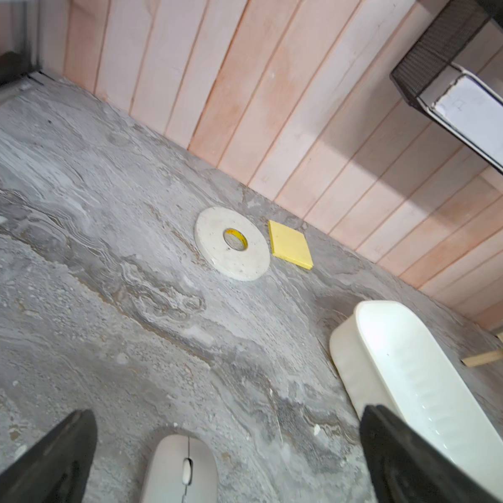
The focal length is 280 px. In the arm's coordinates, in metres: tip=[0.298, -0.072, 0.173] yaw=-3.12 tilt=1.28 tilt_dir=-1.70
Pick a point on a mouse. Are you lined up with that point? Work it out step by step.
Mouse: at (181, 472)
Going straight down, the gripper lands at: (122, 486)
Error right in the picture ≈ 0.034 m
Error up in the picture ≈ 0.007 m
Picture right, in the arm's axes = (cos(yaw), sin(yaw)) = (cos(-3.12), sin(-3.12)) = (-1.000, -0.022)
Picture up, in the arm's axes = (-sin(yaw), cos(yaw)) = (0.022, -1.000)
Move = error right × picture right + error up × picture up = 0.034 × (-1.000, -0.022) + 0.007 × (0.022, -1.000) = (-0.034, -0.008) m
New position = tip + move = (0.298, -0.072) + (-0.034, -0.008) = (0.264, -0.080) m
Distance to move = √((-0.034)² + (-0.008)²) = 0.035 m
Lined up (within 0.02 m)? 0.035 ≥ 0.02, so no
